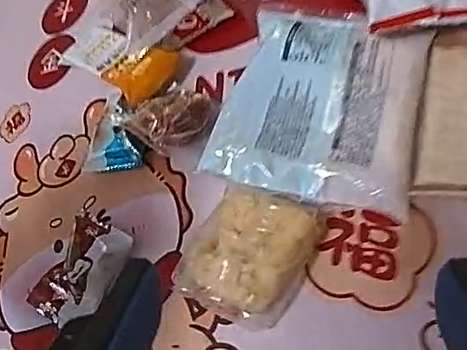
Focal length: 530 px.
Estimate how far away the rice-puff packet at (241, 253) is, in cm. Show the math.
True size ≈ 7.3 cm
Opposite edges: (191, 236), (306, 277)
Size in the image = √((306 − 191)² + (277 − 236)²) = 122 px
Depth = focal length × true size ÷ size in the image = 530 × 7.3 ÷ 122 = 31.7 cm
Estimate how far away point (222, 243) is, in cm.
30.8
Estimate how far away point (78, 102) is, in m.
0.424
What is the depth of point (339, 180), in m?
0.314
